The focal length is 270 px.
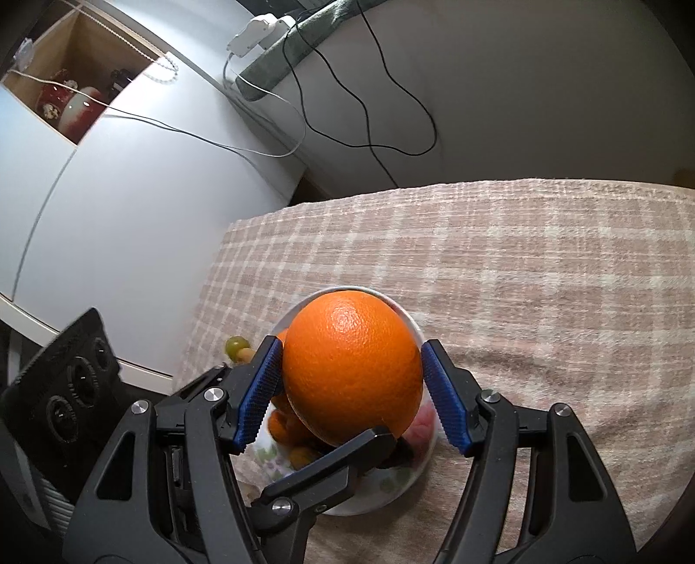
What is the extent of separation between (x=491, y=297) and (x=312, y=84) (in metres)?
0.475

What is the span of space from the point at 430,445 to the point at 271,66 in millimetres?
598

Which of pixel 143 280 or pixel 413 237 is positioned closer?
pixel 413 237

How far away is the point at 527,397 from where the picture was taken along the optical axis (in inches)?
4.90

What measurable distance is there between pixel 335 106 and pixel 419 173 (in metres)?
0.242

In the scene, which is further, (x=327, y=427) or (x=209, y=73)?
(x=209, y=73)

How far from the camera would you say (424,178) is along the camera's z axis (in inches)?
22.77

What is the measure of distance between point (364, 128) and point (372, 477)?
554 millimetres

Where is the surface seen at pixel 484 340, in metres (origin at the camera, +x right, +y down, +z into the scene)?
(0.090, 0.044, 0.159)

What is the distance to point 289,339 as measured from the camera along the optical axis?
0.364 feet

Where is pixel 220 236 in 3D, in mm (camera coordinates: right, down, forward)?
(-279, -83, 529)

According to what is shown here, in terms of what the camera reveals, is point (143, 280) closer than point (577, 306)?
No

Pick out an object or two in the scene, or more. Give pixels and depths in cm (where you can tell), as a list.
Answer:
- white cabinet (108, 208)
- checked woven cloth (521, 269): 16.1 cm
- white power strip (256, 32)

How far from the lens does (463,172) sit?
528mm

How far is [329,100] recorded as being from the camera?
437 mm

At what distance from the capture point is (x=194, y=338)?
1.334ft

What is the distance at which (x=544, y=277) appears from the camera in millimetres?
148

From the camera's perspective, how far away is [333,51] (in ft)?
1.091
